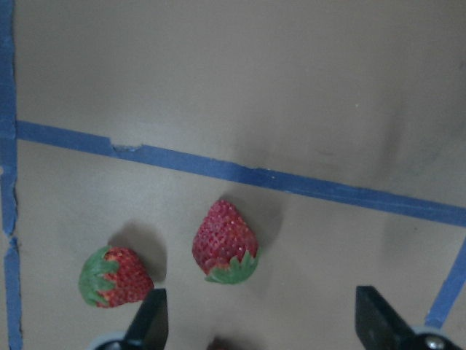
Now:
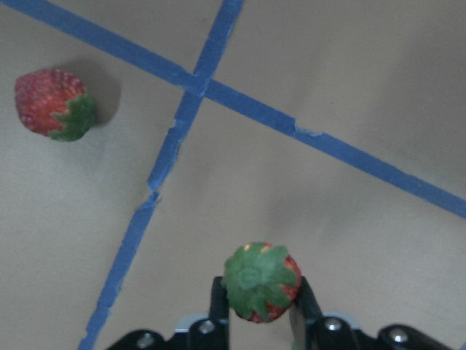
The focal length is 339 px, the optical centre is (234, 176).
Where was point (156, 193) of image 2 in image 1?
[14, 238]
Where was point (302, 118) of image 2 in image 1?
[116, 136]
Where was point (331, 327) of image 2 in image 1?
on the gripper
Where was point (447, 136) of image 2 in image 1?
[283, 116]
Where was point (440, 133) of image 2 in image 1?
[274, 115]
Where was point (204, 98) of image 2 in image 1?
[18, 140]
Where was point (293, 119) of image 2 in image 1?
[108, 138]
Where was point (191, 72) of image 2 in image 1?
out of view
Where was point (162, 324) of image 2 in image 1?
out of view
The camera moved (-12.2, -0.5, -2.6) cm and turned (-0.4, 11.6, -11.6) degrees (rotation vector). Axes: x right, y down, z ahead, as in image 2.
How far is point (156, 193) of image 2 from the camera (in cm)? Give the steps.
Match in image 1: (14, 238)
Lens distortion: small
Corrected for the turn = (14, 238) rotated by (0.4, -11.6, 11.6) degrees = (-109, 185)
Shift in x = -109 - 156 = -265 px
Pixels from centre = -109 - 234 = -343 px
Depth = (focal length · move right - pixels from centre · move ahead) / shift = (339 · (-12.2) - (-343) · (-2.6)) / (-265) = (-4135.8 - 891.8) / (-265) = -5027.6 / (-265) = 19.0 cm
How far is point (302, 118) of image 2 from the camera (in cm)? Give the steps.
Match in image 1: (116, 136)
Lens distortion: small
Corrected for the turn = (116, 136) rotated by (0.4, -11.6, 11.6) degrees = (45, 97)
Shift in x = 45 - 302 = -257 px
Pixels from centre = 45 - 234 = -189 px
Depth = (focal length · move right - pixels from centre · move ahead) / shift = (339 · (-12.2) - (-189) · (-2.6)) / (-257) = (-4135.8 - 491.4) / (-257) = -4627.2 / (-257) = 18.0 cm
